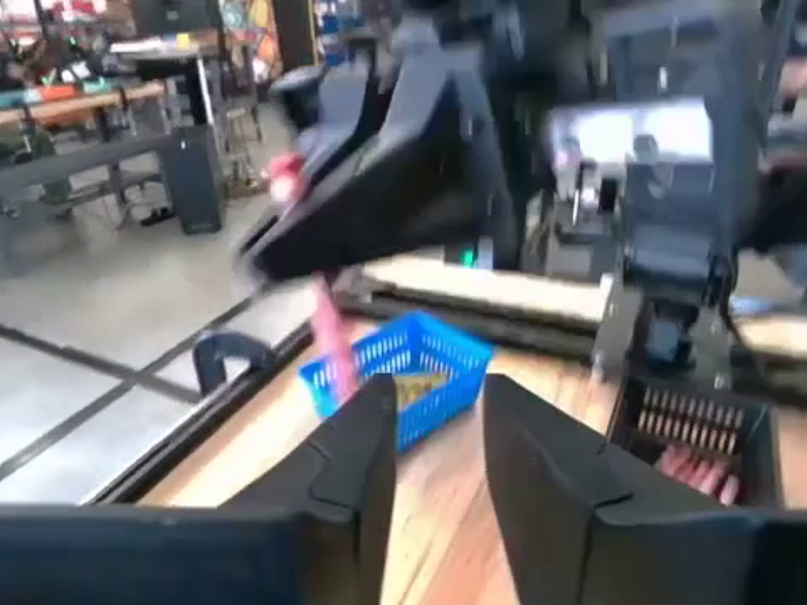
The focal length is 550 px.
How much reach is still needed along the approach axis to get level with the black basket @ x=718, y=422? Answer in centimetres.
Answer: around 29.0 cm
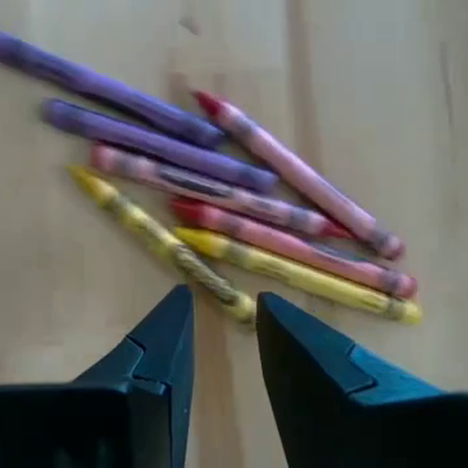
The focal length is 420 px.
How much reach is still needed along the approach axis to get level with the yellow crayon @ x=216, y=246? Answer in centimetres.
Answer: around 3.8 cm
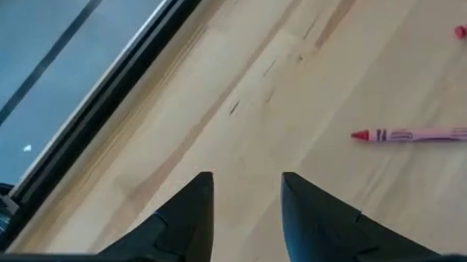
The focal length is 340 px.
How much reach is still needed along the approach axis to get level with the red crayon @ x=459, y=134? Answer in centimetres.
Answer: around 12.6 cm
